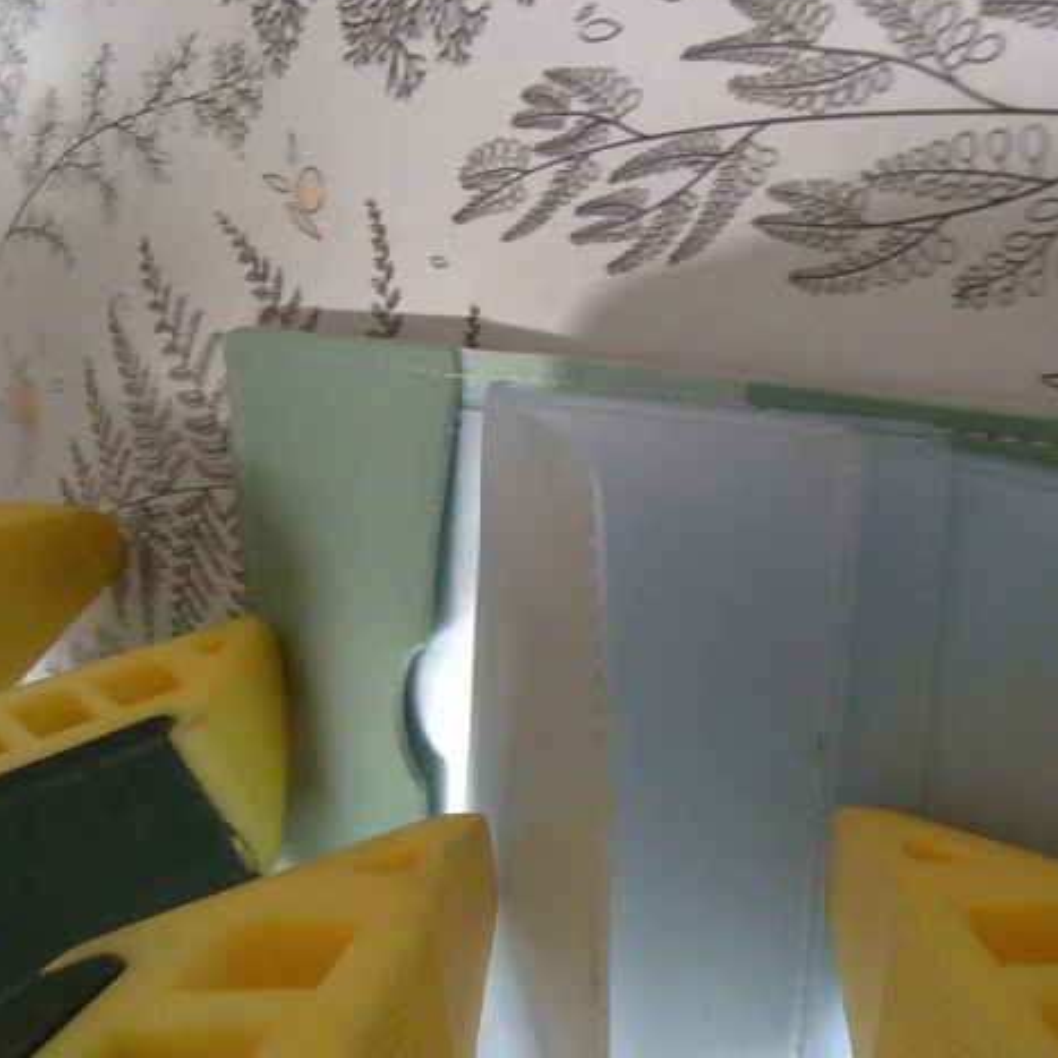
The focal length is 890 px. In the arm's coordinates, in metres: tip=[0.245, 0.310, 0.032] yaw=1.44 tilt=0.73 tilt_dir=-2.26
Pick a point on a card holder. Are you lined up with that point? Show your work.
Card holder: pixel (757, 621)
Going straight down, the gripper lands at: (706, 822)
Offset right in the image ≈ 0.006 m
Offset up in the image ≈ 0.024 m
Image right, in the arm's axes = (cos(yaw), sin(yaw)) = (cos(1.44), sin(1.44)) = (0.130, 0.991)
Image up, in the arm's axes = (-sin(yaw), cos(yaw)) = (-0.991, 0.130)
Move = offset right × image right + offset up × image up = 0.006 × (0.130, 0.991) + 0.024 × (-0.991, 0.130) = (-0.023, 0.009) m
Target = tip + move = (0.245, 0.310) + (-0.023, 0.009) = (0.222, 0.319) m
Distance to move = √((-0.023)² + 0.009²) = 0.025 m
Lined up (within 0.02 m)? 0.025 ≥ 0.02, so no
